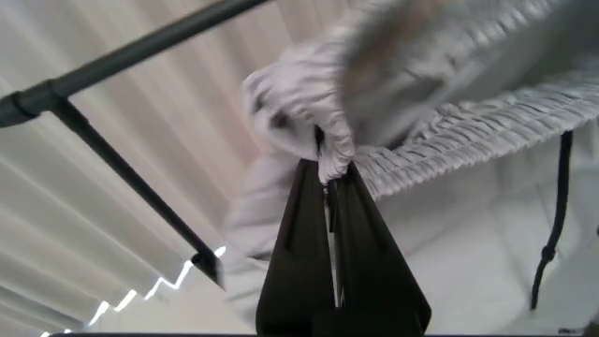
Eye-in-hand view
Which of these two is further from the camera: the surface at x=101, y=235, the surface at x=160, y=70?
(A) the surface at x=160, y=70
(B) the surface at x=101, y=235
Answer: B
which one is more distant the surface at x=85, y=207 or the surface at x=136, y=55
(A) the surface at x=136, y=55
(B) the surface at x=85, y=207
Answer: B
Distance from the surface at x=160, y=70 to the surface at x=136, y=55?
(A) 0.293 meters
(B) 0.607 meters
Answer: B
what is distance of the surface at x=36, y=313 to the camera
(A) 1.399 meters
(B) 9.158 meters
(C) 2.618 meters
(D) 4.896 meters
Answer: A
